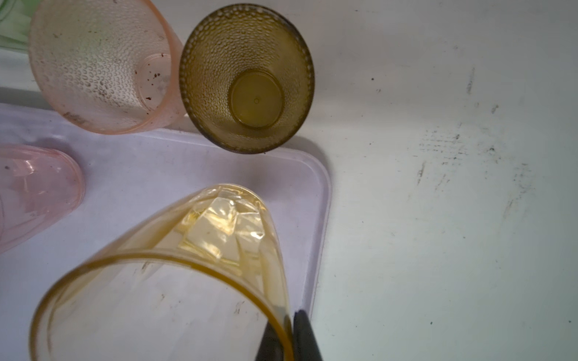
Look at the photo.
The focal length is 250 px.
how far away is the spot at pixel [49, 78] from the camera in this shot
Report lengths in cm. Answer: 13.1 centimeters
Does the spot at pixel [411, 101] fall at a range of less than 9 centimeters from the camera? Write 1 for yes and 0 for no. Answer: 0
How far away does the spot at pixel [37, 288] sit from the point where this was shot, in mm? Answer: 223 millimeters
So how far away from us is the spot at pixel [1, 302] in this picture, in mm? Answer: 222 millimeters
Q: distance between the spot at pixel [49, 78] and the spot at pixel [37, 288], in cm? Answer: 19.6 centimeters
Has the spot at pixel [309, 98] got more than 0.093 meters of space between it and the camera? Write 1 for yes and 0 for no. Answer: 1
